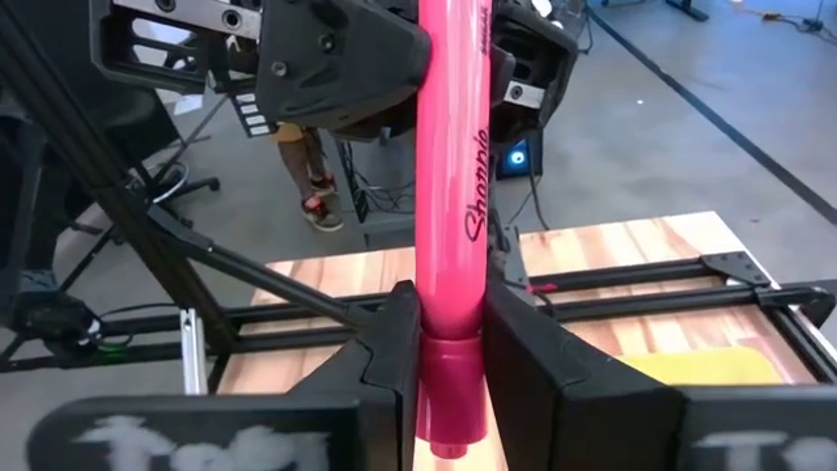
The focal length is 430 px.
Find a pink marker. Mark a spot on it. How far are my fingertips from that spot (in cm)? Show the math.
Where the fingertips would meet: at (456, 304), depth ≈ 10.9 cm
Pink marker: at (451, 130), depth ≈ 9.3 cm
Forward = object depth − fingertip depth = 9.3 − 10.9 = -1.6 cm
Right of the fingertips ≈ -0.3 cm
Down from the fingertips ≈ -4.1 cm
Distance = √(forward² + right² + down²) = √((-1.6)² + (-0.3)² + (-4.1)²) = 4.4 cm
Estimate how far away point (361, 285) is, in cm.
68.3
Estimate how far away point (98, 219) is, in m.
2.671
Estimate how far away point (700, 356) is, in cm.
49.0
